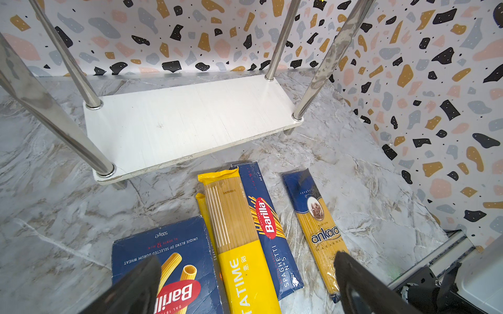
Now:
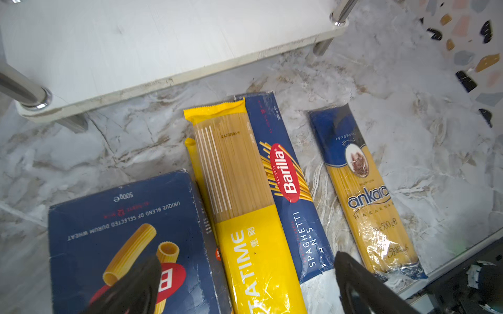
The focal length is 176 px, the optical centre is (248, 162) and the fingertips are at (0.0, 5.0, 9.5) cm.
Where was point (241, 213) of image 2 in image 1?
[236, 246]
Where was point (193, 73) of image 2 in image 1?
[206, 152]
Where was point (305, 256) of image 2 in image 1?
[281, 278]
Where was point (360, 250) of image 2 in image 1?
[322, 276]
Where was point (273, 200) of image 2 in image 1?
[258, 237]
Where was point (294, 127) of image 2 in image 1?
[272, 184]
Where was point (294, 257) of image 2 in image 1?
[273, 279]
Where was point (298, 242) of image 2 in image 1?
[275, 268]
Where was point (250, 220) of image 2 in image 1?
[243, 251]
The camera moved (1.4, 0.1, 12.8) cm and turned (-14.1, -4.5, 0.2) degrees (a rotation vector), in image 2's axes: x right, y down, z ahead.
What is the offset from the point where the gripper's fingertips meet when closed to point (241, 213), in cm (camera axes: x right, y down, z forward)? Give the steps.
Match in image 1: (236, 246)
Lens distortion: small, but non-square pixels can throw off triangulation
Estimated depth ≈ 21.8 cm
Right of the camera ≈ -0.9 cm
Down from the camera ≈ 5.8 cm
Offset = (right, down, depth) − fingertips = (-0.9, 5.8, 21.8) − (0.0, 5.0, 9.5) = (-0.9, 0.8, 12.3) cm
Between the fingers? no
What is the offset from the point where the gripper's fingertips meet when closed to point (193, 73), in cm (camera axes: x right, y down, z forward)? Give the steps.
Match in image 1: (206, 152)
Lens distortion: small, but non-square pixels can throw off triangulation
Estimated depth ≈ 25.0 cm
Right of the camera ≈ -7.7 cm
Down from the camera ≈ -11.9 cm
Offset = (right, down, depth) − fingertips = (-7.7, -11.9, 25.0) − (0.0, 5.0, 9.5) = (-7.7, -16.9, 15.5) cm
Between the fingers? no
